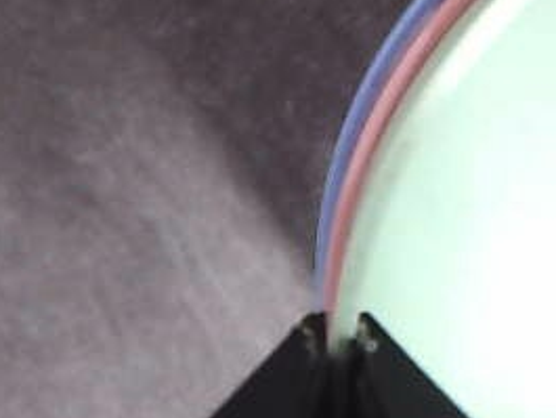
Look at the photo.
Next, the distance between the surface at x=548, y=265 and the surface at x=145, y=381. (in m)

~0.114 meters

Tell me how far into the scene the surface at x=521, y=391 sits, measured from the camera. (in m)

~0.163 meters

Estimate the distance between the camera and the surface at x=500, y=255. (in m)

~0.159 meters

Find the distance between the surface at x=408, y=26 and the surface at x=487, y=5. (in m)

~0.035 meters

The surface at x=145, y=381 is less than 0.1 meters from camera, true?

No

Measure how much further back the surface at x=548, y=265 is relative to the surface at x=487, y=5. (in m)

~0.054 meters

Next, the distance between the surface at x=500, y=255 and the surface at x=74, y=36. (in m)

~0.130 meters

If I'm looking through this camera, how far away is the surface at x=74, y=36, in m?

~0.240 meters

